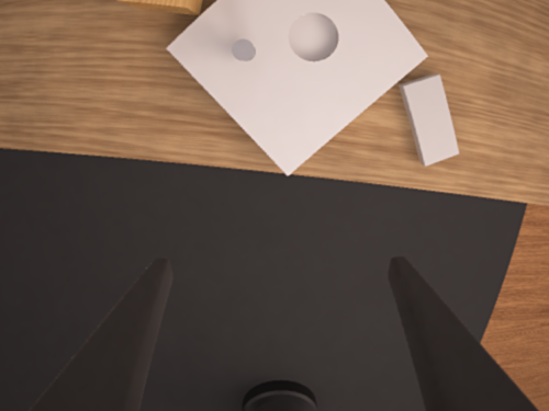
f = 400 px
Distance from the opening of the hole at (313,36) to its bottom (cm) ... 1.0 centimetres
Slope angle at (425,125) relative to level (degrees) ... 0 deg
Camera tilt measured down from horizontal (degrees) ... 70 deg
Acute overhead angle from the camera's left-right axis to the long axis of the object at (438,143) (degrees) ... 69 deg
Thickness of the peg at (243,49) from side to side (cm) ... 1.4 centimetres
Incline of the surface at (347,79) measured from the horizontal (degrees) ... 0 deg
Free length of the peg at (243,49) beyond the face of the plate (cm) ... 5.4 centimetres
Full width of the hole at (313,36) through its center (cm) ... 3.9 centimetres
